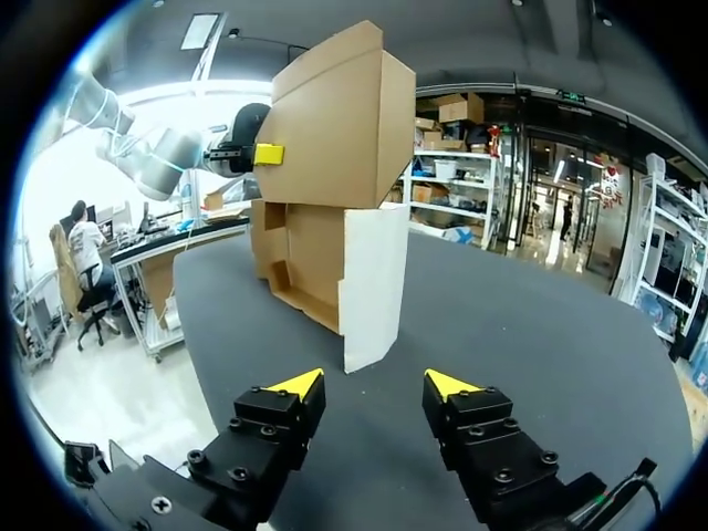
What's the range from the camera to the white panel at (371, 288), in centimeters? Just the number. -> 17.6
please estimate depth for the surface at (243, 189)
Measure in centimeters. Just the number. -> 247.6
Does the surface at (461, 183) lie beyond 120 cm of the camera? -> yes
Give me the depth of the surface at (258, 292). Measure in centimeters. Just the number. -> 32.8
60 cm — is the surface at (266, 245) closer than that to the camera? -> yes
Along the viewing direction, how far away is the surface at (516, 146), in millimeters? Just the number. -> 1927
